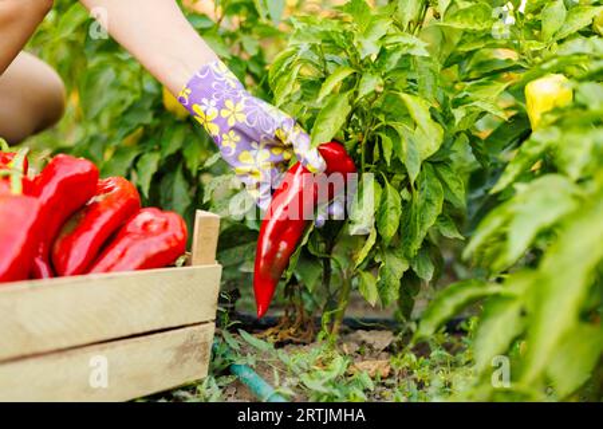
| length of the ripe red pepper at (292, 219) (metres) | 0.195 |
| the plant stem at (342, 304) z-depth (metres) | 1.284 |
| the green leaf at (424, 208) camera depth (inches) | 48.0 |
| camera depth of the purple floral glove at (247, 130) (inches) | 46.3 |
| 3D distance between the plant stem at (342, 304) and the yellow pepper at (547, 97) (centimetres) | 33.0 |
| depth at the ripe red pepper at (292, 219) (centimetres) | 120.1 |
